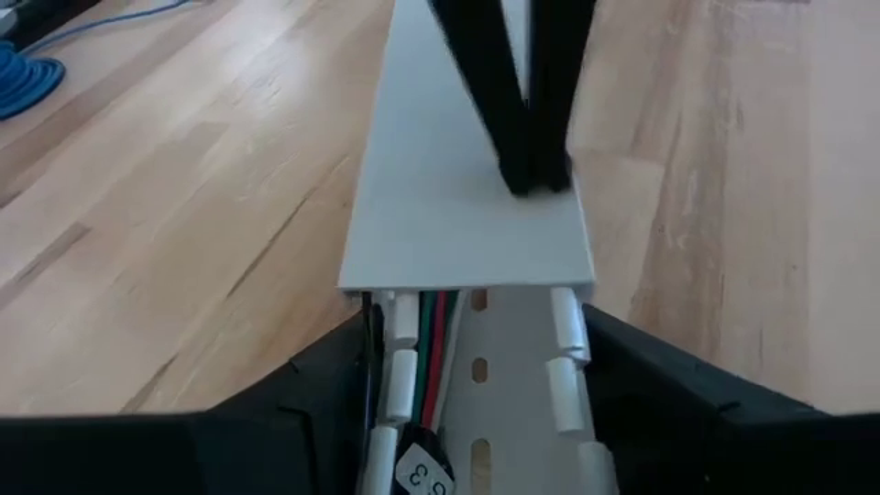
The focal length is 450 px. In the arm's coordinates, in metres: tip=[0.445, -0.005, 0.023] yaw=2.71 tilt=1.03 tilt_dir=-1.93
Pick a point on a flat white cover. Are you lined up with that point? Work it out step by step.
Flat white cover: at (468, 165)
Going straight down, the gripper lands at: (484, 329)
Offset right in the image ~ 0.000 m
Offset up in the image ~ 0.027 m
Image right, in the arm's axes = (cos(yaw), sin(yaw)) = (cos(2.71), sin(2.71)) = (-0.908, 0.418)
Image up, in the arm's axes = (-sin(yaw), cos(yaw)) = (-0.418, -0.908)
Move = offset right * image right + offset up * image up = 0.000 * (-0.908, 0.418) + 0.027 * (-0.418, -0.908) = (-0.011, -0.025) m
Target = tip + move = (0.445, -0.005) + (-0.011, -0.025) = (0.434, -0.030) m
Distance to move = sqrt((-0.011)**2 + (-0.025)**2) = 0.027 m
Lined up (within 0.02 m)? 0.027 >= 0.02, so no
